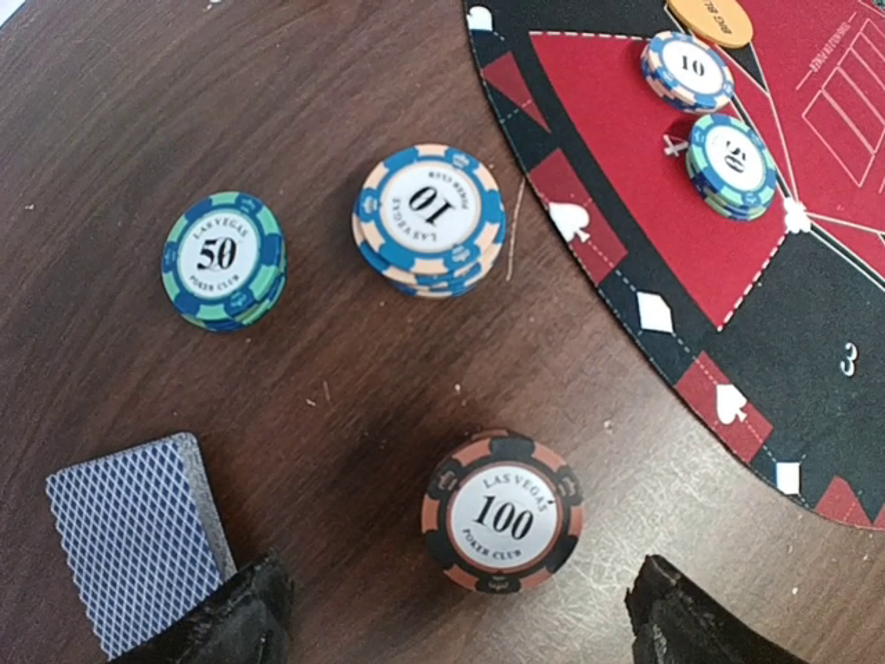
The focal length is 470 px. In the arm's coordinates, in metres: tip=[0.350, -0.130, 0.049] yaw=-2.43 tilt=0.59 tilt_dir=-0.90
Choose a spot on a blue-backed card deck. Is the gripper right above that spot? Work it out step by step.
Blue-backed card deck: at (132, 541)
Spot straight below the gripper: (459, 572)
Error right in the picture ≈ -0.102 m
Error up in the picture ≈ -0.005 m (as if seen from straight overhead; perspective puts the point's pixel above the landing spot)
Picture right, in the arm's axes = (cos(yaw), sin(yaw)) = (cos(-2.43), sin(-2.43)) = (-0.757, -0.653)
Picture up, in the arm's axes = (-sin(yaw), cos(yaw)) = (0.653, -0.757)
Move = error right × picture right + error up × picture up = -0.102 × (-0.757, -0.653) + (-0.005) × (0.653, -0.757) = (0.074, 0.070) m
Target = tip + move = (0.350, -0.130) + (0.074, 0.070) = (0.424, -0.060) m
Distance to move = √(0.074² + 0.070²) = 0.102 m
Lined up (within 0.02 m)? 0.102 ≥ 0.02, so no
